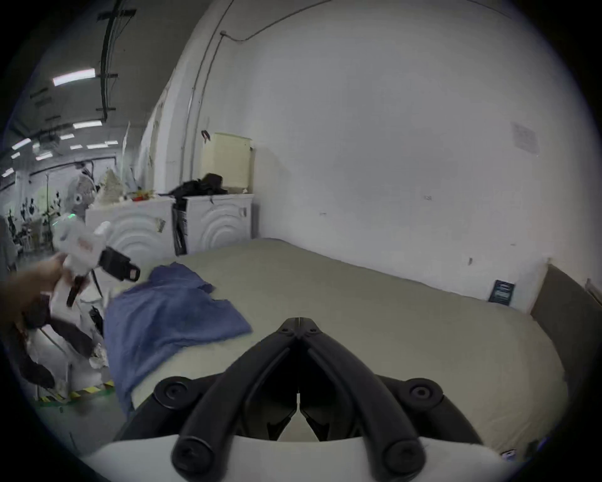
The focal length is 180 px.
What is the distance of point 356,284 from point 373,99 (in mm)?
1089

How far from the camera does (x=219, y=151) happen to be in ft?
3.760

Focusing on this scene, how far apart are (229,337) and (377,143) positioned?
3.750 feet

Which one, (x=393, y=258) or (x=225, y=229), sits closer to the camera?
(x=393, y=258)

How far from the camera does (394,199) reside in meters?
0.893

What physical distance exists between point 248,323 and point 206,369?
19.7cm

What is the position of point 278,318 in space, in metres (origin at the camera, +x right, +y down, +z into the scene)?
(-0.071, 0.240, 0.517)

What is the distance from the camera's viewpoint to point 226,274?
755mm

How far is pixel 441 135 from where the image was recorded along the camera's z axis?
650mm

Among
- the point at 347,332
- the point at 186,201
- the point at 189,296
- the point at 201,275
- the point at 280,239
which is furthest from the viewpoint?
the point at 280,239

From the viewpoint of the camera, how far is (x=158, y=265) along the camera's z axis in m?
0.712

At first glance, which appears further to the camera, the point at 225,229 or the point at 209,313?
the point at 225,229

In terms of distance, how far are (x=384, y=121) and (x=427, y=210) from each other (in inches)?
22.27

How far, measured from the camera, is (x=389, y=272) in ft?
3.185

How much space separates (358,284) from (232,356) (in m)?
0.618

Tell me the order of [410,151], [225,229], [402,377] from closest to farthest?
[402,377] < [410,151] < [225,229]

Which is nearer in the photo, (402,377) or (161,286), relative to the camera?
(402,377)

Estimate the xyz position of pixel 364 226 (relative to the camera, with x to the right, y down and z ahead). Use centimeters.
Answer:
(38.3, -9.0, 102.5)

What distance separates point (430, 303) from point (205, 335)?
2.872 feet

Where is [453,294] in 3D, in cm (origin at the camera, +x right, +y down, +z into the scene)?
(81.5, 28.2, 69.6)

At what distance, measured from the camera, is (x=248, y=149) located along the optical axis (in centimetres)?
134.9

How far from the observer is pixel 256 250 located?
111.7cm

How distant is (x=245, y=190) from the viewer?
1.446m
